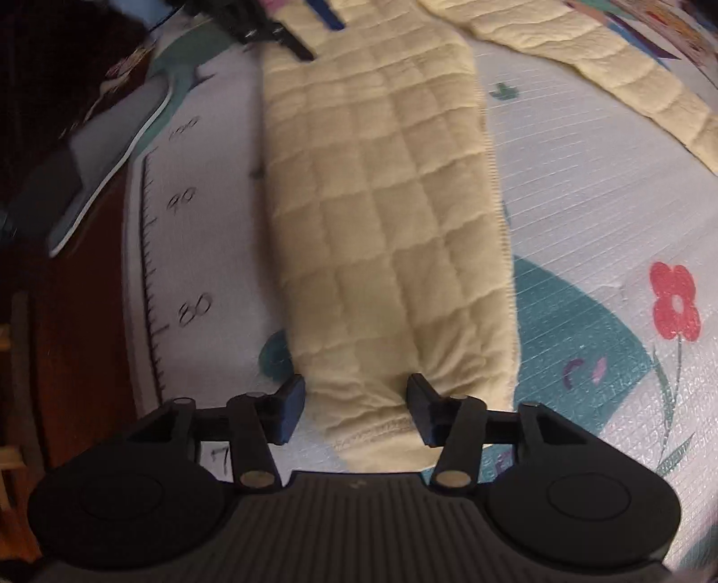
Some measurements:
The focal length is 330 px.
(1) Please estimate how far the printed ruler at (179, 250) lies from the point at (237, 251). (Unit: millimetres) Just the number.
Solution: 60
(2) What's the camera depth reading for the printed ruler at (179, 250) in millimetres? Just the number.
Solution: 241
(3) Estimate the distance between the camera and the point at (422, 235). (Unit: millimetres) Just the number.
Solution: 187
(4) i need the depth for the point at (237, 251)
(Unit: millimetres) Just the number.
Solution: 228
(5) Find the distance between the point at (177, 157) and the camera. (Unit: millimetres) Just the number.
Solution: 272
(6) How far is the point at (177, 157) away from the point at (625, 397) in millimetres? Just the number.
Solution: 421
